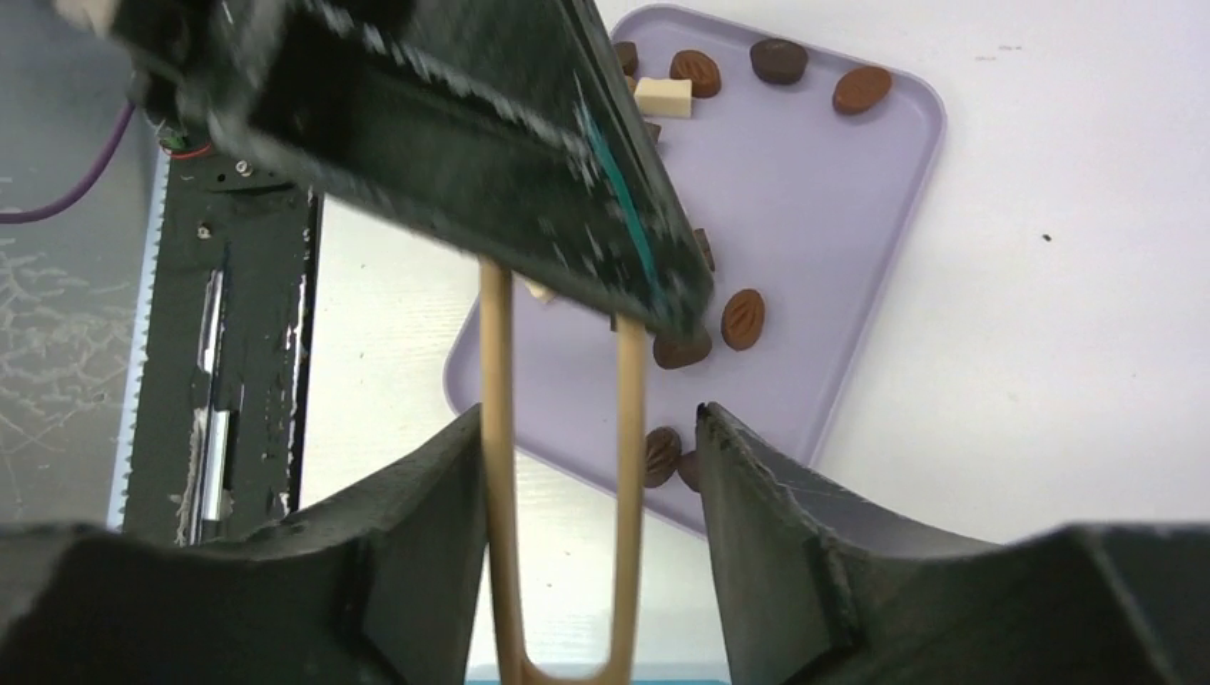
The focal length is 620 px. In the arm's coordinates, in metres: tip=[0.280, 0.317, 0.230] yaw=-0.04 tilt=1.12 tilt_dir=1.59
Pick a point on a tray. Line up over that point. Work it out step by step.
Tray: pixel (885, 214)
Spot straight below the gripper: (640, 457)
Error right in the picture ≈ 0.148 m
Error up in the picture ≈ 0.143 m
Picture right, in the arm's axes = (cos(yaw), sin(yaw)) = (cos(-0.04), sin(-0.04)) = (0.999, -0.040)
Picture up, in the arm's axes = (-sin(yaw), cos(yaw)) = (0.040, 0.999)
Move = error right * picture right + error up * picture up = 0.148 * (0.999, -0.040) + 0.143 * (0.040, 0.999) = (0.154, 0.137) m
Target = tip + move = (0.280, 0.317) + (0.154, 0.137) = (0.434, 0.454) m
Distance to move = sqrt(0.154^2 + 0.137^2) = 0.206 m
Lined up before moving (within 0.02 m)? 0.206 >= 0.02, so no
